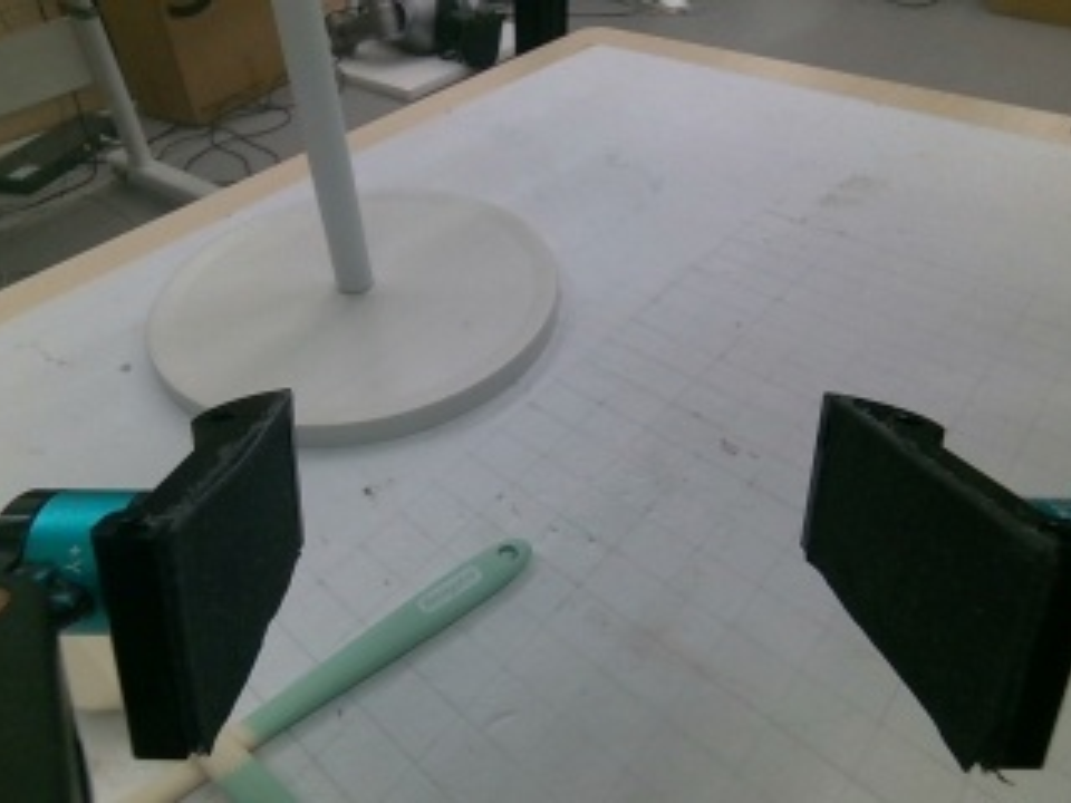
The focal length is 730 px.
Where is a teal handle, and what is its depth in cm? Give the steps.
Pixel: (480, 577)
Endpoints: (246, 733), (528, 546)
Apparent size = √((528 − 246)² + (733 − 546)²) = 338 px
Real size ≈ 10.6 cm
Depth = focal length × real size / apparent size = 730 × 10.6 / 338 = 22.9 cm
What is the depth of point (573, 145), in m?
0.504
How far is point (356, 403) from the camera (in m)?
0.307
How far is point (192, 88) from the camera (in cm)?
201.3
